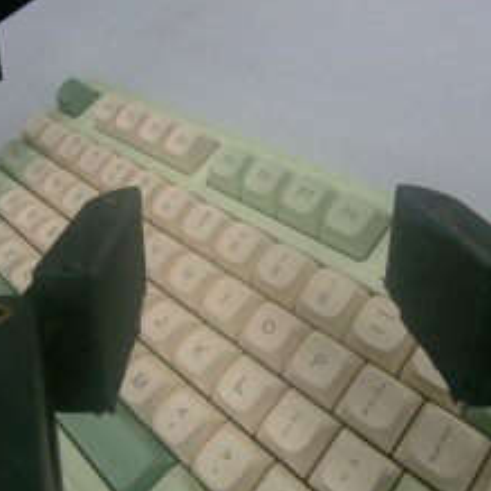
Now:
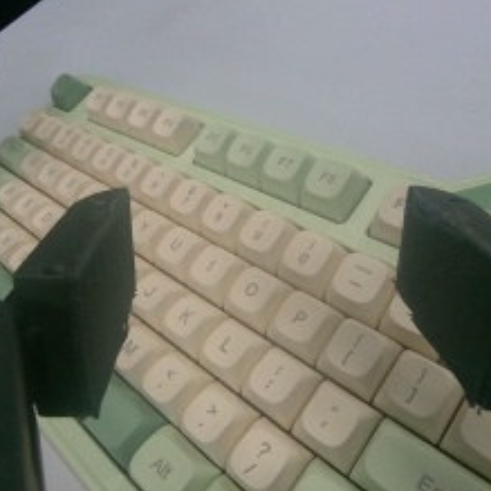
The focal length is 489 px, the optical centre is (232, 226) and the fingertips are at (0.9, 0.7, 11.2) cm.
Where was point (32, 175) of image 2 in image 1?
[36, 185]
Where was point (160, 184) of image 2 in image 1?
[173, 206]
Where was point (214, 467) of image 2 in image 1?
out of view
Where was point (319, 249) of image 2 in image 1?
[340, 290]
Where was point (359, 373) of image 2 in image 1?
[381, 425]
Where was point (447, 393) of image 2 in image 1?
[472, 454]
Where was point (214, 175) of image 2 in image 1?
[229, 200]
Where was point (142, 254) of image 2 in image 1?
[153, 279]
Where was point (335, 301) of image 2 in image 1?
[354, 345]
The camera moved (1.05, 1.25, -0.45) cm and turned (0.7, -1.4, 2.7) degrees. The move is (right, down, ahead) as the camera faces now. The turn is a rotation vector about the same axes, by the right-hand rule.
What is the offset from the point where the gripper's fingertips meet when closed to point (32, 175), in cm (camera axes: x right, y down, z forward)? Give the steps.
Match in image 1: (36, 185)
Lens distortion: small
Without the rotation = (36, 185) rotated by (-0.7, 1.4, -2.7) degrees = (48, 200)
Shift in y = 200 - 175 = 25 px
Pixels from centre = 200 - 226 = -26 px
Depth = (focal length · move down - pixels from centre · move ahead) / shift = (489 · 1.25 - (-26) · (-0.45)) / 25 = (611.25 - 11.7) / 25 = 599.55 / 25 = 24.0 cm
Right of the camera = (x - centre x) · depth / focal length = (32 - 232) · 24.0 / 489 = -9.8 cm
Down from the camera = (y - centre y) · depth / focal length = (175 - 226) · 24.0 / 489 = -2.5 cm
From the fingertips = (right, down, depth) - fingertips = (-9.8, -2.5, 24.0) - (0.9, 0.7, 11.2) = (-10.7, -3.2, 12.8) cm
If I closed now, would that point be between the fingertips? no
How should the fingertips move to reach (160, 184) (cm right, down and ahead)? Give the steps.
Match in image 1: (173, 206)
Lens distortion: small
Without the rotation = (173, 206) rotated by (-0.7, 1.4, -2.7) degrees = (184, 215)
Shift in y = 215 - 184 = 31 px
Pixels from centre = 215 - 226 = -11 px
Depth = (focal length · move down - pixels from centre · move ahead) / shift = (489 · 1.25 - (-11) · (-0.45)) / 31 = (611.25 - 4.95) / 31 = 606.3 / 31 = 19.6 cm
Right of the camera = (x - centre x) · depth / focal length = (160 - 232) · 19.6 / 489 = -2.9 cm
Down from the camera = (y - centre y) · depth / focal length = (184 - 226) · 19.6 / 489 = -1.7 cm
From the fingertips = (right, down, depth) - fingertips = (-2.9, -1.7, 19.6) - (0.9, 0.7, 11.2) = (-3.8, -2.4, 8.4) cm
If I closed now, would that point be between the fingertips? no
